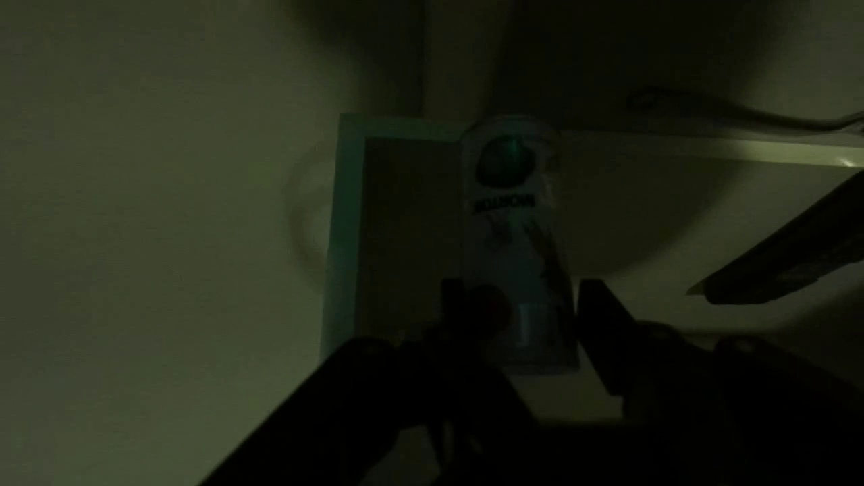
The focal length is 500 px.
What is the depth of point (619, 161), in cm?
26.9
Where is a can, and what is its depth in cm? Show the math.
Pixel: (514, 262)
Edge pixels: (503, 116), (525, 372)
Span in pixels = sqrt((525 - 503)^2 + (372 - 116)^2) = 257 px
Actual span ≈ 9.0 cm
Depth = focal length * actual span / span in pixels = 500 * 9.0 / 257 = 17.5 cm
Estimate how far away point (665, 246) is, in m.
0.375
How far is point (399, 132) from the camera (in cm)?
24.5
